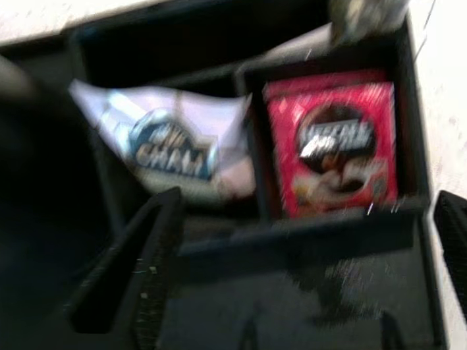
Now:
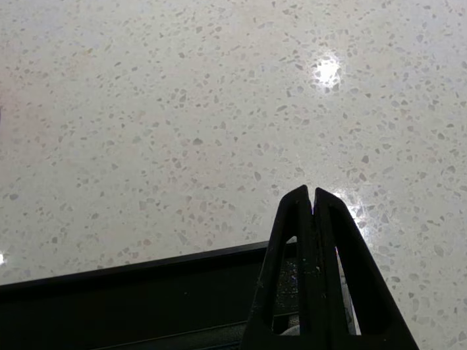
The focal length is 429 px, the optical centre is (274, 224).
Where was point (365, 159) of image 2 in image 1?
out of view
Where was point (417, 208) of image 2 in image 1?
out of view
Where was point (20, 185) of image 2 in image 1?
out of view
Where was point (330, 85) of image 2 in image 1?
out of view
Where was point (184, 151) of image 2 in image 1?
out of view
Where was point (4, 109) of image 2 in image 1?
out of view
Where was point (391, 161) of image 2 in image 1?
out of view
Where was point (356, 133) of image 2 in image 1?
out of view
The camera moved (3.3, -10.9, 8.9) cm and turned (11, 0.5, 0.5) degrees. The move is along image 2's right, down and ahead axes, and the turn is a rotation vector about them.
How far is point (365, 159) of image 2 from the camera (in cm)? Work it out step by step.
In image 1: out of view, so can't triangulate
Depth by eye ≈ 21.9 cm
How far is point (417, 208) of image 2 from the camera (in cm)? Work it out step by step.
In image 1: out of view, so can't triangulate
Depth by eye ≈ 21.0 cm
